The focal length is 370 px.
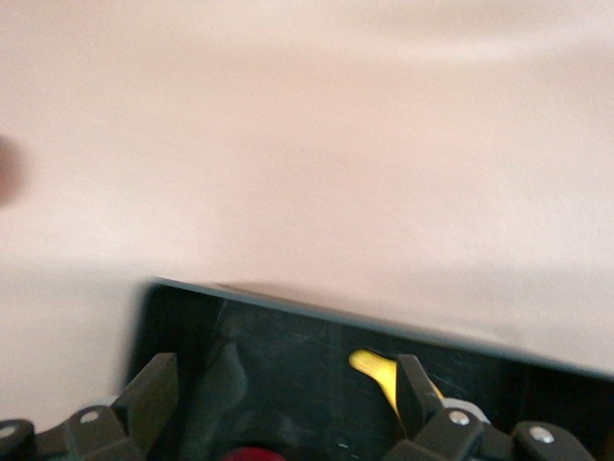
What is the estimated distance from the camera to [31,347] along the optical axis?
13.10 inches

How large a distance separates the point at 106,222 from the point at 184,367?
149 millimetres

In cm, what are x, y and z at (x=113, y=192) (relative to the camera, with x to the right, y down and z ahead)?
(-18.0, -3.9, 33.9)

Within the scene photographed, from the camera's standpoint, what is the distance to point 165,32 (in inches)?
13.66

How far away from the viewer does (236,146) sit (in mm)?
340

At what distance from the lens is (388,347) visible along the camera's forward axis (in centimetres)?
32.7

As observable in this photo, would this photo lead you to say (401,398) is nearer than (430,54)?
Yes

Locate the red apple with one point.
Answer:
[252, 453]

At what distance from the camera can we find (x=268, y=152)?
339 mm

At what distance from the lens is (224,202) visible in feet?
1.106

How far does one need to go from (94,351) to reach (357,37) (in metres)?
0.374

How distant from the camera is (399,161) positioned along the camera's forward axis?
336 millimetres

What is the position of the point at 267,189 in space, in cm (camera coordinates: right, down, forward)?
(-3.9, -4.1, 33.7)

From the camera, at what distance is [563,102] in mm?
337

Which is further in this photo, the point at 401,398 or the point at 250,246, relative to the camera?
the point at 250,246

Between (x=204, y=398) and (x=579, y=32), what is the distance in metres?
0.475

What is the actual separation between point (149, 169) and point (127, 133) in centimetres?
4.1
